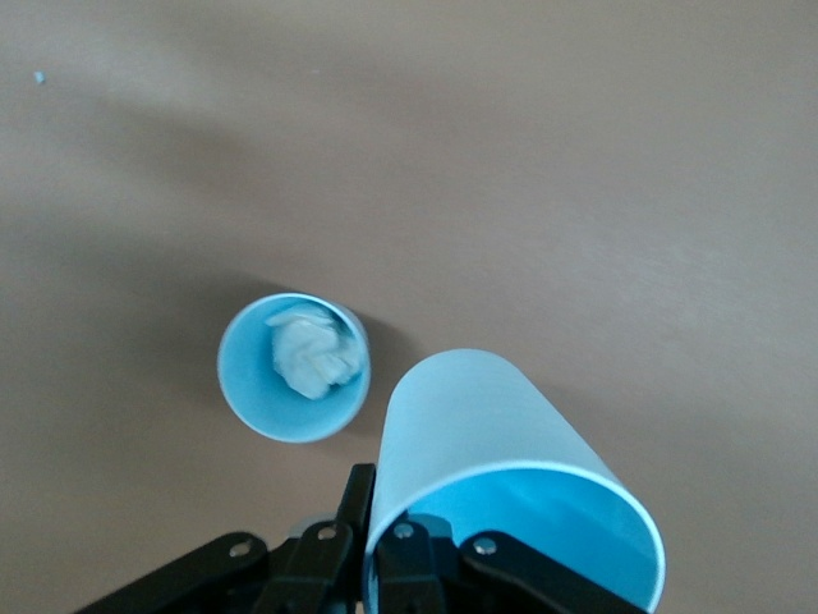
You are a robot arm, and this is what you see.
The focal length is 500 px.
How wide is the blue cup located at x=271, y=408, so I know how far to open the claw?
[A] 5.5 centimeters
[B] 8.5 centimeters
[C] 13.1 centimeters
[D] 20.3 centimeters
B
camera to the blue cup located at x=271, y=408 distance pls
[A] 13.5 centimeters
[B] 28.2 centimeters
B
